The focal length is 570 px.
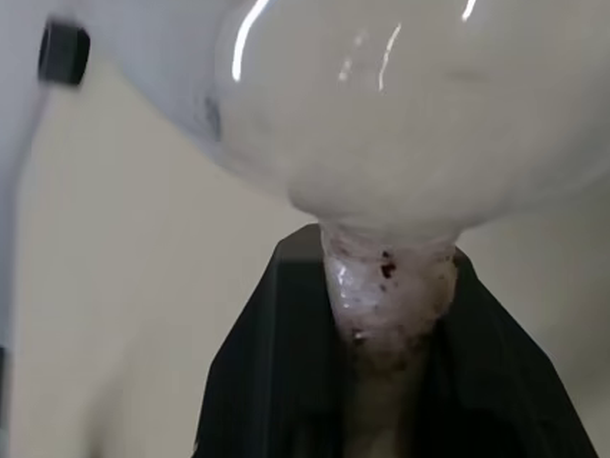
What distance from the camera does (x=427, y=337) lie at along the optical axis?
2.61 inches

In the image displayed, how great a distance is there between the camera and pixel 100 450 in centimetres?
34.7

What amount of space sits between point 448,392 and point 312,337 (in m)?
0.015

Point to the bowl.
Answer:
(420, 32)

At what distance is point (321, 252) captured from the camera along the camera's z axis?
0.073m

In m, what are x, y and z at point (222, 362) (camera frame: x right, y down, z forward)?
(-0.009, 0.015, 0.065)

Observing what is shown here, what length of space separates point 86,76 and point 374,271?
0.517 meters

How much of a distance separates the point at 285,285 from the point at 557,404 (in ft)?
0.107

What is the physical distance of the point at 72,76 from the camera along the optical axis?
20.98 inches

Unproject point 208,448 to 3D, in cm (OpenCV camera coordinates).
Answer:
(-1.0, 2.2, 5.7)

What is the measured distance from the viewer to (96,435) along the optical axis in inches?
14.04

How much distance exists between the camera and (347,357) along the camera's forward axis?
0.066 metres

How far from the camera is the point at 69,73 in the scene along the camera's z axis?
533 millimetres

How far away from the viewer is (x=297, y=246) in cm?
7.5
